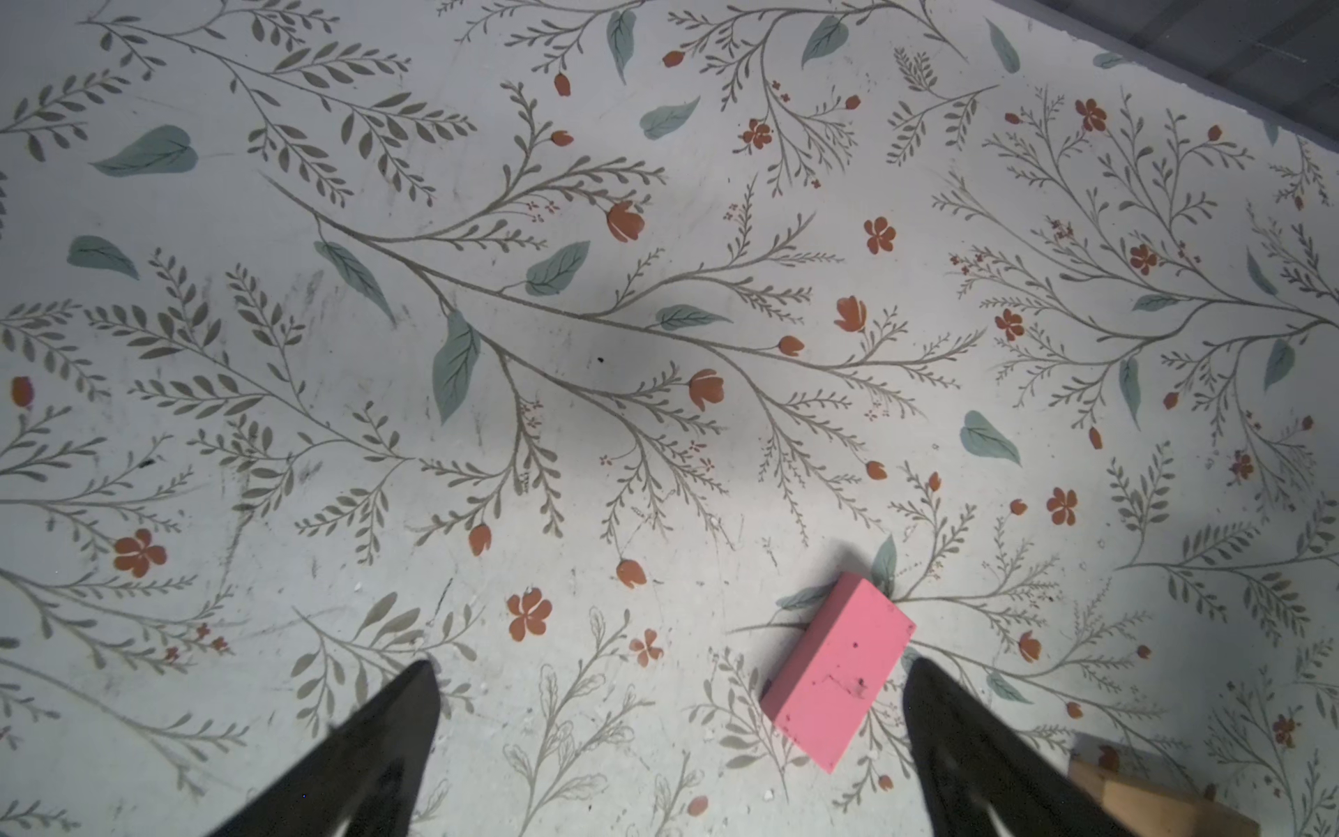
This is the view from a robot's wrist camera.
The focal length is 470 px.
[INFO] the pink block at (830, 681) len (mm): 59
